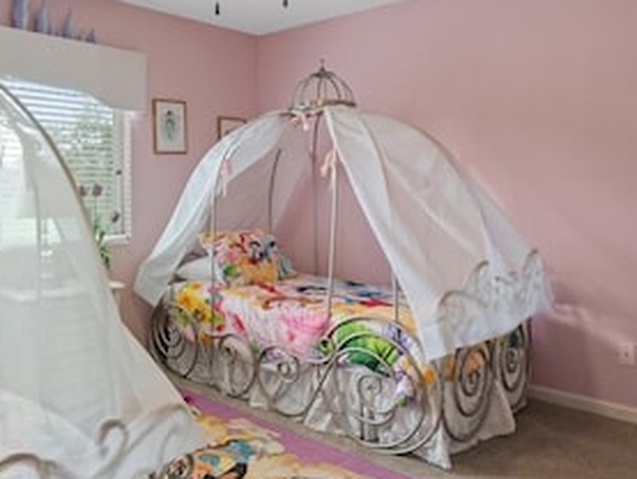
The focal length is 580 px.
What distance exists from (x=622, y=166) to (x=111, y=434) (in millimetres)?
3228

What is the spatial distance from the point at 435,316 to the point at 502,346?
820mm

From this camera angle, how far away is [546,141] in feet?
12.3

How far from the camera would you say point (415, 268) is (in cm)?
288

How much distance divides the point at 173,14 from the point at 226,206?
57.8 inches

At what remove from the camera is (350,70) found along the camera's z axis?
4.38m

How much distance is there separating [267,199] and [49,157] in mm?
3184

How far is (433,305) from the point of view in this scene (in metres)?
2.79

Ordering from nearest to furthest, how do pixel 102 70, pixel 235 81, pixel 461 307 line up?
pixel 461 307 → pixel 102 70 → pixel 235 81

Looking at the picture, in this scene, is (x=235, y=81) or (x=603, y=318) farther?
(x=235, y=81)

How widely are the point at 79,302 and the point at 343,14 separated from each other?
144 inches

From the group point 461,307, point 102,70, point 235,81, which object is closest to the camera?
point 461,307

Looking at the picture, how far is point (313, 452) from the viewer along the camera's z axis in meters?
3.01

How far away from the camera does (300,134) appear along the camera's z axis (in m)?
4.29

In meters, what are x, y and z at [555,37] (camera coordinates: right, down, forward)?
(1.31, -1.18, 3.65)

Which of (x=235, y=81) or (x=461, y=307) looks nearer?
(x=461, y=307)

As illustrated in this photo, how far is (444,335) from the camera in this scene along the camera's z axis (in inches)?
109

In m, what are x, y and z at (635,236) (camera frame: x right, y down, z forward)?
(1.61, -0.05, 3.60)

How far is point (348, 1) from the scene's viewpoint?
4.03 meters

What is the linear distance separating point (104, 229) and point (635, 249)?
305 centimetres

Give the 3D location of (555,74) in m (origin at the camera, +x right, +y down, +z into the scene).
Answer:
(1.31, -0.98, 3.69)

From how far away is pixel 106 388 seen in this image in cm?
124

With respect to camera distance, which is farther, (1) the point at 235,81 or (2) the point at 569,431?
(1) the point at 235,81
